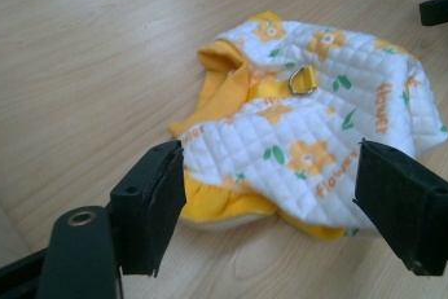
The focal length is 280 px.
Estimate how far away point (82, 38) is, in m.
0.27
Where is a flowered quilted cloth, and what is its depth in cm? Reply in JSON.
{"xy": [269, 140], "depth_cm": 18.1}
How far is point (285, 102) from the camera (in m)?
0.20
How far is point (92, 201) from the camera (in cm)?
18.3
